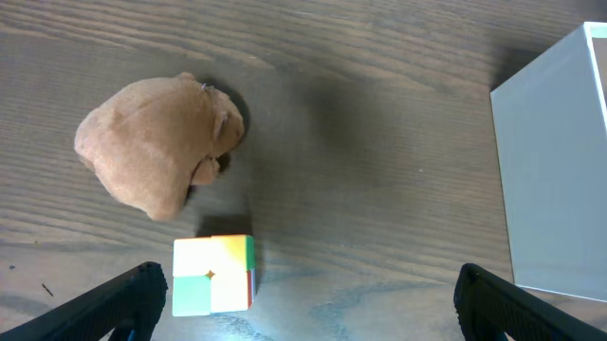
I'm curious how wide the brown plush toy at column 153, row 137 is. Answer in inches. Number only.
3.9
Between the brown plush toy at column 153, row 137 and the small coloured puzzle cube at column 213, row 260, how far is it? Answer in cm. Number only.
8.8
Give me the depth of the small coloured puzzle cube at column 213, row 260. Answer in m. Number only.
0.206
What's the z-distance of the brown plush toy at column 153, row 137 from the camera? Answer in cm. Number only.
19.2
